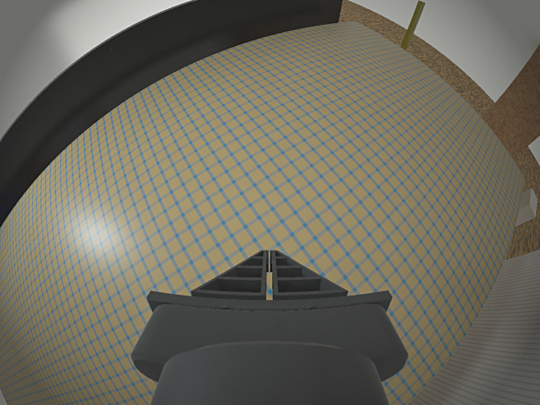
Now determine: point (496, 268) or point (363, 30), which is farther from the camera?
Point (363, 30).
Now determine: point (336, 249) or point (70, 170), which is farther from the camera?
Point (70, 170).
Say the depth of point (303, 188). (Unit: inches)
Around 10.2 inches.
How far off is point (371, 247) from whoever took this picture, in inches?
Around 9.1 inches.
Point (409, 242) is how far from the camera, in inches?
Around 9.1 inches.
